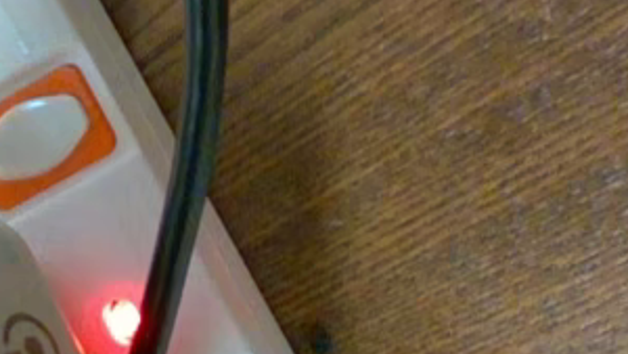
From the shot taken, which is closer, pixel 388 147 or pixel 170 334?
pixel 170 334

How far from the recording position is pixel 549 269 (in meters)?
0.110

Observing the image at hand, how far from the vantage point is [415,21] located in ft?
0.372

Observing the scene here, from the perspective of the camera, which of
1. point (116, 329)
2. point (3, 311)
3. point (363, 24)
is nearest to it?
point (3, 311)

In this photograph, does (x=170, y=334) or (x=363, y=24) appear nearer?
(x=170, y=334)

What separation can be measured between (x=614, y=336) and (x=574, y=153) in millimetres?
27

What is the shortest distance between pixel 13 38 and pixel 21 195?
0.082 feet

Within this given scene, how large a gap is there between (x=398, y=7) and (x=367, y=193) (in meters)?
0.030

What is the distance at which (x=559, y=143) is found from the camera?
0.359 ft

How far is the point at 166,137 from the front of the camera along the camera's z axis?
112 mm

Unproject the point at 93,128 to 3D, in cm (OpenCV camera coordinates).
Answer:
(-3.3, -0.7, 10.0)

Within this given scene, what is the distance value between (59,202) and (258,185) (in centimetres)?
3.5

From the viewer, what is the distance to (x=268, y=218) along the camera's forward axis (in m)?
0.118

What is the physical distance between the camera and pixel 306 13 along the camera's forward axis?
117 mm

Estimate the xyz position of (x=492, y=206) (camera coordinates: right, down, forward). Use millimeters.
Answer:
(27, 5, 111)

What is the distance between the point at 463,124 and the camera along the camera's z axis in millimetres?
112

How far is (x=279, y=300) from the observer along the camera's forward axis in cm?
11.7

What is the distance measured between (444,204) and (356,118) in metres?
0.019

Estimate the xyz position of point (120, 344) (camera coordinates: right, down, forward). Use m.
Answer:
(-0.028, 0.024, 0.094)

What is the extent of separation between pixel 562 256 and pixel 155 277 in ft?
0.199

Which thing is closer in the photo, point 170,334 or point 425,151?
point 170,334

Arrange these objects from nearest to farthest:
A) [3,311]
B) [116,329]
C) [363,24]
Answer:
[3,311] < [116,329] < [363,24]

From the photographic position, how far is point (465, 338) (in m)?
0.112
